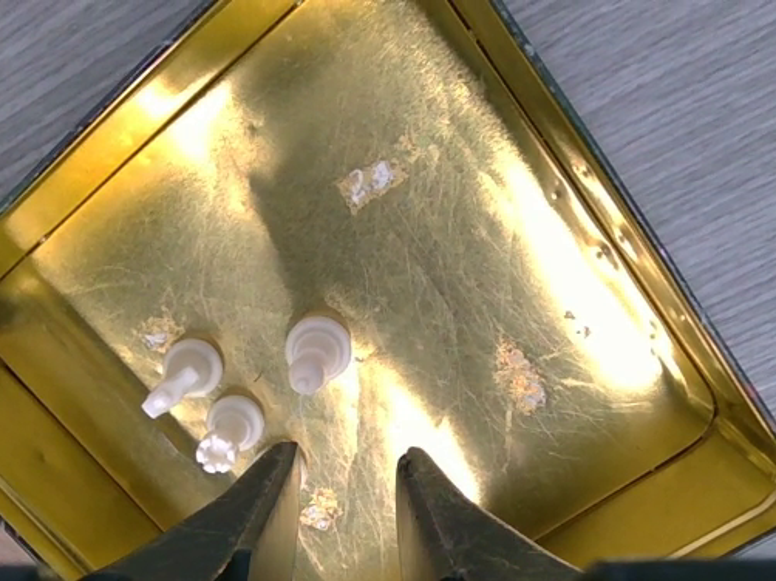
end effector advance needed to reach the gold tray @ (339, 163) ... 3.3 inches
